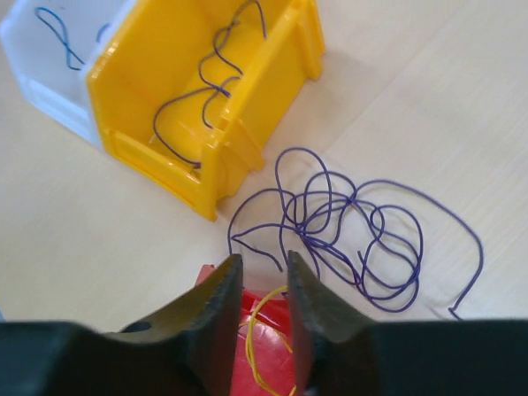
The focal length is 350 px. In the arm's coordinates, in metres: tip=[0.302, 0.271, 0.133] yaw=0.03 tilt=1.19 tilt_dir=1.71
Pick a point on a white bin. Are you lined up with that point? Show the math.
White bin: at (56, 88)
Spot straight below the gripper: (312, 285)
Error right in the picture ≈ -0.229 m
Error up in the picture ≈ 0.190 m
Picture right, in the arm's axes = (cos(yaw), sin(yaw)) = (cos(0.03), sin(0.03)) = (1.000, 0.030)
Picture up, in the arm's axes = (-sin(yaw), cos(yaw)) = (-0.030, 1.000)
Move = error right * picture right + error up * picture up = -0.229 * (1.000, 0.030) + 0.190 * (-0.030, 1.000) = (-0.235, 0.183) m
Goal = tip + move = (0.302, 0.271) + (-0.235, 0.183) = (0.067, 0.454) m
Distance to move = sqrt((-0.235)^2 + 0.183^2) = 0.298 m
Lined up (within 0.02 m)? 0.298 >= 0.02, so no
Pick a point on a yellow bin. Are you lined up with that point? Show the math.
Yellow bin: at (270, 43)
Spot straight below the gripper: (312, 285)
Error right in the picture ≈ -0.004 m
Error up in the picture ≈ 0.138 m
Picture right, in the arm's axes = (cos(yaw), sin(yaw)) = (cos(0.03), sin(0.03)) = (1.000, 0.030)
Picture up, in the arm's axes = (-sin(yaw), cos(yaw)) = (-0.030, 1.000)
Move = error right * picture right + error up * picture up = -0.004 * (1.000, 0.030) + 0.138 * (-0.030, 1.000) = (-0.008, 0.138) m
Goal = tip + move = (0.302, 0.271) + (-0.008, 0.138) = (0.294, 0.409) m
Distance to move = sqrt((-0.008)^2 + 0.138^2) = 0.138 m
Lined up (within 0.02 m)? 0.138 >= 0.02, so no
